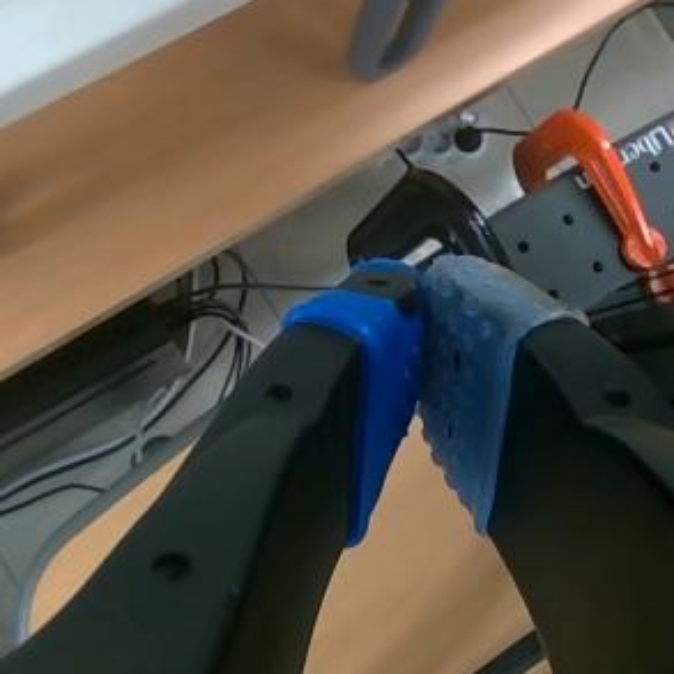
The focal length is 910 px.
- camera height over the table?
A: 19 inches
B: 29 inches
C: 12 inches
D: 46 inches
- A
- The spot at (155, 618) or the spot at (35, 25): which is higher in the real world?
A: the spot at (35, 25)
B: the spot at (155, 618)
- B
